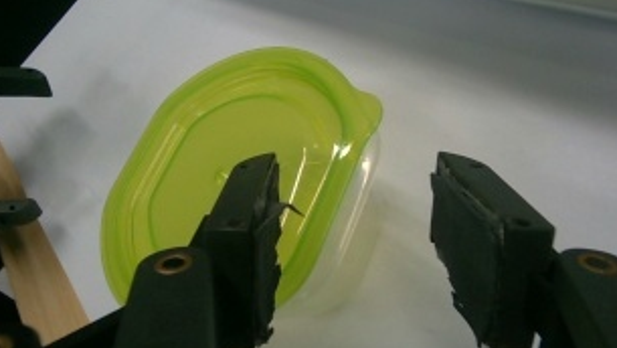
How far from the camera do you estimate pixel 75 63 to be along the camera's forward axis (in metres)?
0.40

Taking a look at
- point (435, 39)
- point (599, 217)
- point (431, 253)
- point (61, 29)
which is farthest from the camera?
point (61, 29)

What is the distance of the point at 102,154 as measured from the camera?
31.1 centimetres

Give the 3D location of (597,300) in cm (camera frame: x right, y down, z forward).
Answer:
(4.0, 1.7, 6.0)

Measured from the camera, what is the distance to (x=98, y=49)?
15.33 inches

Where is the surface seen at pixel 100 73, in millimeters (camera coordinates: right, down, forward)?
(-173, -83, 366)

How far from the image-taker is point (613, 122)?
0.15 m

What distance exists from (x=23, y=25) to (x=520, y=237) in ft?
2.56

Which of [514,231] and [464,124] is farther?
[464,124]

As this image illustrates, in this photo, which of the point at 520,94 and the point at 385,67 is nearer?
the point at 520,94

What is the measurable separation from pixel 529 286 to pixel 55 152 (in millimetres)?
359

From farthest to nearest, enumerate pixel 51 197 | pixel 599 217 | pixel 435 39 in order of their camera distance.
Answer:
pixel 51 197, pixel 435 39, pixel 599 217

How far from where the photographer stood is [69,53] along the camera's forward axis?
1.359 feet

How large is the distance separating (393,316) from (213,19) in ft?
0.81

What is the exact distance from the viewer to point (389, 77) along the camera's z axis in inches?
8.33

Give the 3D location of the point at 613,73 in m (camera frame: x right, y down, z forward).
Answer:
(0.113, -0.037, 0.158)

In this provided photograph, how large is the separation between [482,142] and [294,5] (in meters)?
0.16

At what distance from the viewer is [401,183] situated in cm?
18.4

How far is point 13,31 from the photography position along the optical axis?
25.67 inches

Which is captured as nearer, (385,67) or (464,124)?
(464,124)

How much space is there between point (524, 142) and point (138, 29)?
0.32m

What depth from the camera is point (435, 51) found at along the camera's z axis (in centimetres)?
20.4
